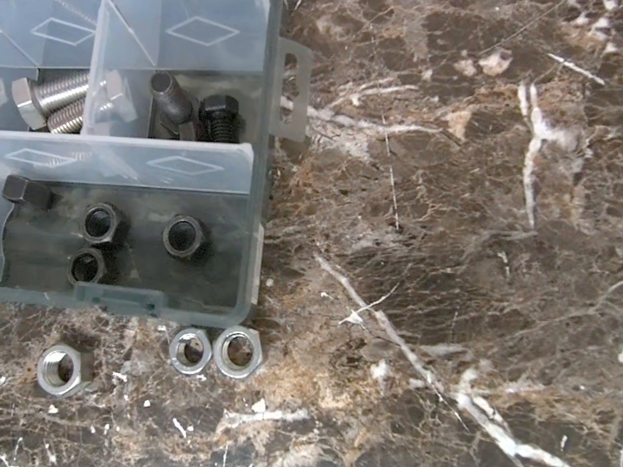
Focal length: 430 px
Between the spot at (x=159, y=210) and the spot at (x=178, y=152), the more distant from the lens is the spot at (x=159, y=210).
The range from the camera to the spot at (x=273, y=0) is 19.6 cm.
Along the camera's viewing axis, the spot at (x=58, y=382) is 20.6 cm out.
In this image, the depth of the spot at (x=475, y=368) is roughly 20.4 cm.
